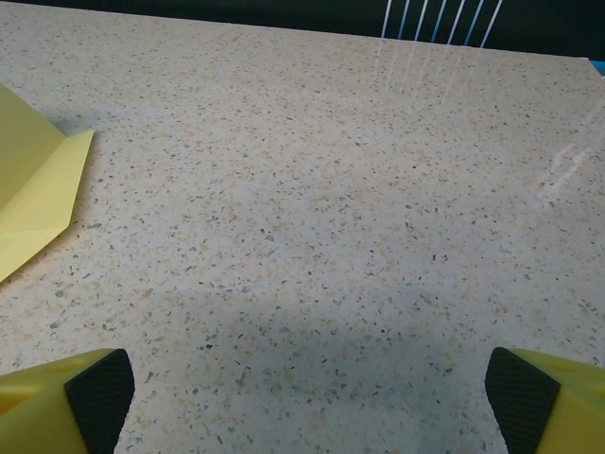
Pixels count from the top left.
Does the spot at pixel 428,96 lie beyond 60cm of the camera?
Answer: no
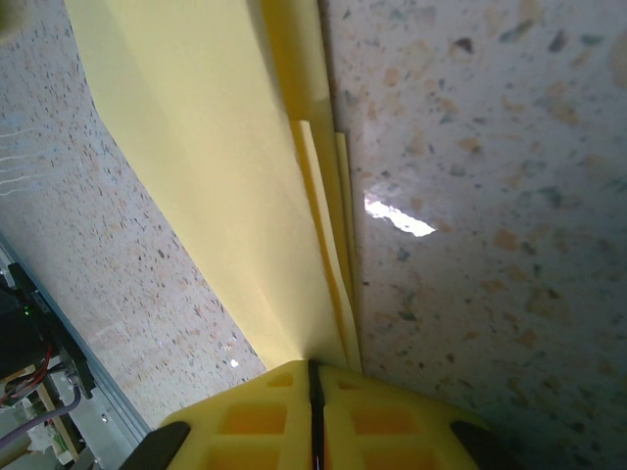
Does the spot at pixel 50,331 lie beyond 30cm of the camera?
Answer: yes
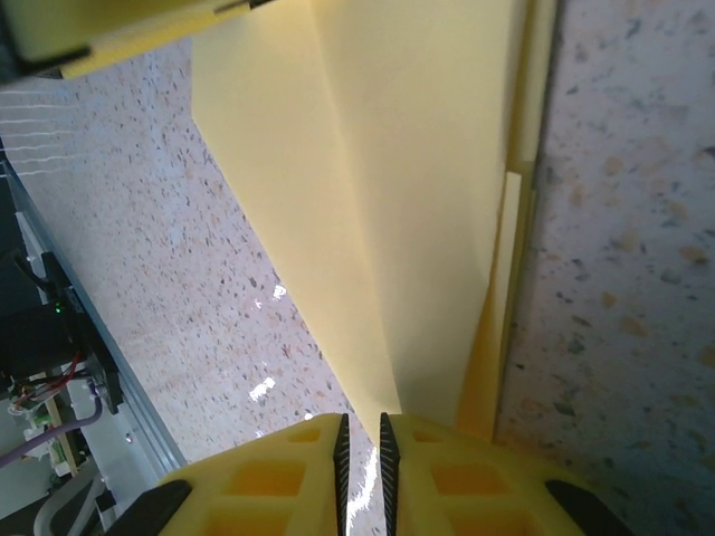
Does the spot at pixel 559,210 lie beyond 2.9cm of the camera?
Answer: yes
